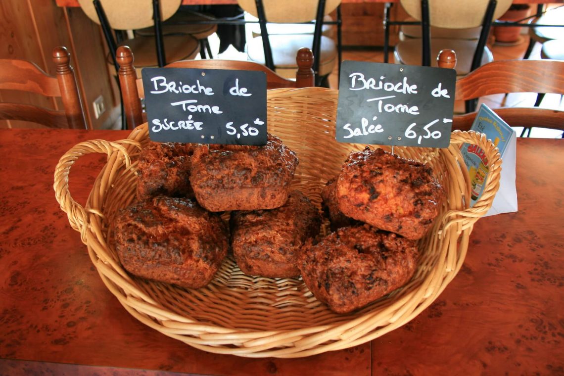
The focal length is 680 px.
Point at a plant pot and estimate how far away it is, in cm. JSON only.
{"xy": [511, 30], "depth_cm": 320.2}
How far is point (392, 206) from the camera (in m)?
0.899
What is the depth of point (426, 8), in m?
1.821
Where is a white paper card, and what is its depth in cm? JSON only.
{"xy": [481, 162], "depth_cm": 106.1}
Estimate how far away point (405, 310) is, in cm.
85.1
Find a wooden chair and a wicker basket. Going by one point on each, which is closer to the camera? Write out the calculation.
Wooden chair: pixel (138, 93), depth: about 132.9 cm
Wicker basket: pixel (260, 298), depth: about 96.4 cm
Depths: 96.4 < 132.9
Closer: wicker basket
